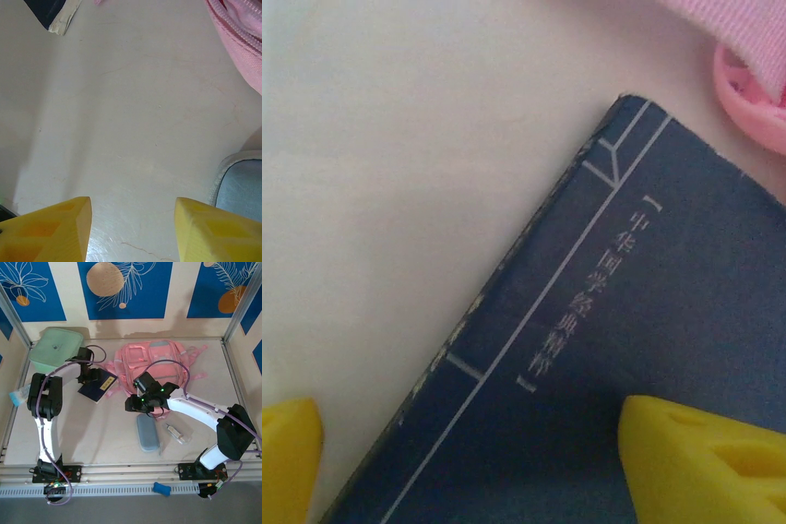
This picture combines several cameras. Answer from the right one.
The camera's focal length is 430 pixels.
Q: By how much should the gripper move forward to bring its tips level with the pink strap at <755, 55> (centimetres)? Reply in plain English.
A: The gripper's remaining advance to be level with the pink strap at <755, 55> is 3.2 cm.
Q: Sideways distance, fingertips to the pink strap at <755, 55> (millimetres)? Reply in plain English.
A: To line the gripper up with the pink strap at <755, 55>, it needs to move 61 mm right.
